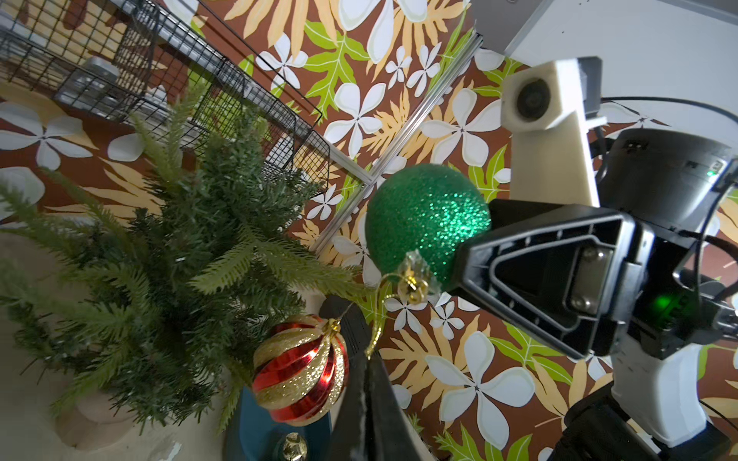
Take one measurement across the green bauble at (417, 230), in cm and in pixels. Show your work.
True size ≈ 5.1 cm
Opposite edges: (387, 273), (460, 172)
Apparent size = sqrt((460 - 387)^2 + (273 - 172)^2) = 125 px
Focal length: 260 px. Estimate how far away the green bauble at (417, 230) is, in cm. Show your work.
Distance = focal length * true size / apparent size = 260 * 5.1 / 125 = 10.6 cm
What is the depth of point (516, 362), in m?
0.67
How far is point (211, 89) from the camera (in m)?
0.44
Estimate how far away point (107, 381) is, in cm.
18.4
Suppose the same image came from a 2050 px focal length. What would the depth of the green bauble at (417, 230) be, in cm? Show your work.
Distance = focal length * true size / apparent size = 2050 * 5.1 / 125 = 83.6 cm
